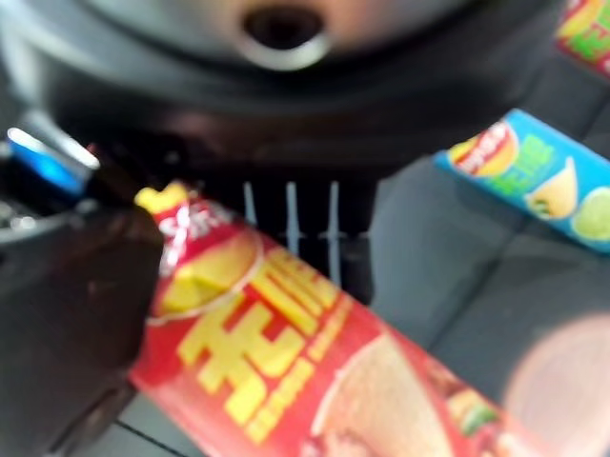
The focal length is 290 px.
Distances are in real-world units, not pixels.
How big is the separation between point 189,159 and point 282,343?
52 millimetres

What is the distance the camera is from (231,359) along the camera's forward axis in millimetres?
75

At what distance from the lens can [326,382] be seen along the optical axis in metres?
0.076

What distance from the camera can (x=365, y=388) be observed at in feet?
0.252

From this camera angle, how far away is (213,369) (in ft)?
0.244

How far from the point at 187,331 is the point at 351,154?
62 millimetres

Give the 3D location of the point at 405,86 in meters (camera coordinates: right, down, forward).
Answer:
(0.017, -0.025, 0.048)

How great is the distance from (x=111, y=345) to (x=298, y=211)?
7.4 centimetres

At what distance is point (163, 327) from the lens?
7.7 centimetres

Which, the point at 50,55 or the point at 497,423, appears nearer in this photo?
the point at 50,55

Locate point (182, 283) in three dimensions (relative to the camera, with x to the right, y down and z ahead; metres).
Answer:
(-0.034, 0.013, 0.080)

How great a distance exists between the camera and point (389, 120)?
5.3cm

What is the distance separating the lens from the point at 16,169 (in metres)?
0.059

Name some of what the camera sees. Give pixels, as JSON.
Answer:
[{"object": "blue can", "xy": [533, 177]}, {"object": "red can", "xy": [285, 380]}]

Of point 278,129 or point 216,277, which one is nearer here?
point 278,129

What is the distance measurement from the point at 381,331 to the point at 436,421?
0.084 feet

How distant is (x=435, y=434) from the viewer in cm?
7.5
